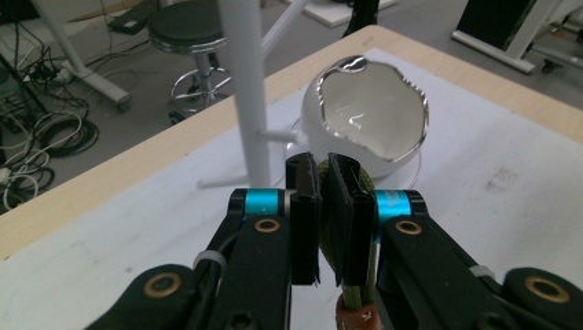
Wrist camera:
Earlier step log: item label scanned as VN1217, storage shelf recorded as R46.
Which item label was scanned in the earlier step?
VN1217
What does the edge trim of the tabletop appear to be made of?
Light-coloured wood
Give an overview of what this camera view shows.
A black two-fingered gripper with blue accents is holding a greenish item above a pale work surface. Beyond it are a white post and a round vessel with a shiny rim. In the background, there is a stool on a grey floor and a tangle of cables.
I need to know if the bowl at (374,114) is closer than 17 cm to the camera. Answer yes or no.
no
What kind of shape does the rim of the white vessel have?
Its rim is wavy and uneven, with a shiny silver finish.
